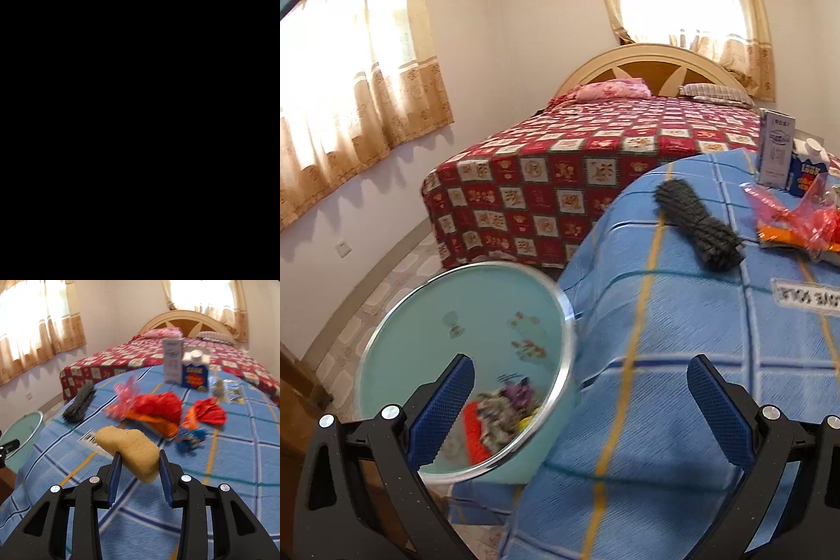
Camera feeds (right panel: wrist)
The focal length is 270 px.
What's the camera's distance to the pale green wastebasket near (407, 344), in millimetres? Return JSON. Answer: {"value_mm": 266}
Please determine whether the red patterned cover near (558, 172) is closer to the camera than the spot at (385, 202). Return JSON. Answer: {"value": true}
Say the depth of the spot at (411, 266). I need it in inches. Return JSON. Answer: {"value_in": 59.5}
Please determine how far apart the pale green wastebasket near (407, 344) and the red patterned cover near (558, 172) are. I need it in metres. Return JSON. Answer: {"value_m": 0.597}
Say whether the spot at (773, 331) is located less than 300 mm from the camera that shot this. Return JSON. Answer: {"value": true}
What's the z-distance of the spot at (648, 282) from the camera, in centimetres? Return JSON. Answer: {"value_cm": 19.3}
